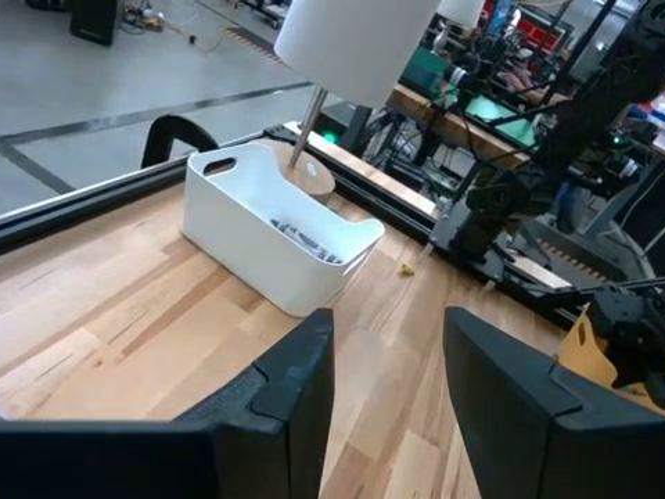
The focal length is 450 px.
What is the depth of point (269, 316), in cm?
44.4
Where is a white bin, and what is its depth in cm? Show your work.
Position in the image: (245, 240)
Edge pixels: (188, 162), (348, 278)
Apparent span = √((348 − 188)² + (278 − 162)²) = 198 px
Real span ≈ 19.9 cm
Depth = focal length × real span / apparent span = 450 × 19.9 / 198 = 45.2 cm
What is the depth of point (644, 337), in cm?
47.4
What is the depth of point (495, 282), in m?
0.67
